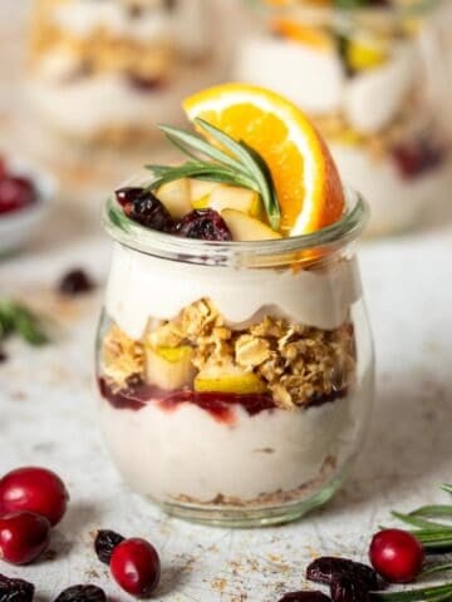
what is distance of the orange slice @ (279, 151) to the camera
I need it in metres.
0.479 metres.
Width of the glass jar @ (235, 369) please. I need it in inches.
2.8 inches.
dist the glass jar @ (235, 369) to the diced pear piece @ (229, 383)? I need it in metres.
0.004 metres.
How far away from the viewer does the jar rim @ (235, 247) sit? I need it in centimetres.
45.8 centimetres.
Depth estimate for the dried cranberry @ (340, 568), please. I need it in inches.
18.3 inches.
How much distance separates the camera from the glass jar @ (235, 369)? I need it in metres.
0.462 metres.
